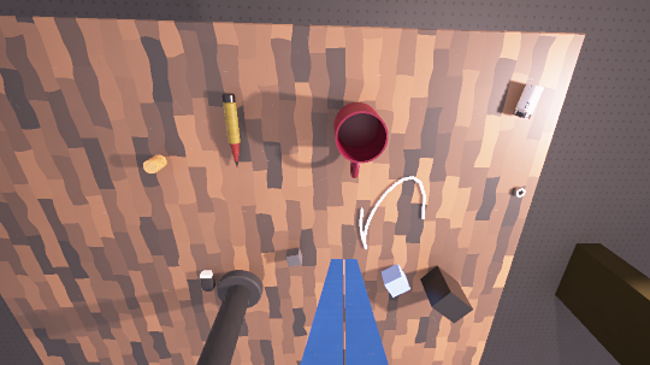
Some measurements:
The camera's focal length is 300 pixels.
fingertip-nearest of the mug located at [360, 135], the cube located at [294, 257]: The mug.
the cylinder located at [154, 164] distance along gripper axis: 315 mm.
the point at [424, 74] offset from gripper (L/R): 127 mm to the right.
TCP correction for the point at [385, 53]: 64 mm to the right and 87 mm up.
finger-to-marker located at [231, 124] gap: 379 mm.
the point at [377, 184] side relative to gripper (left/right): Right.
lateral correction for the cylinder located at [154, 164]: Left.
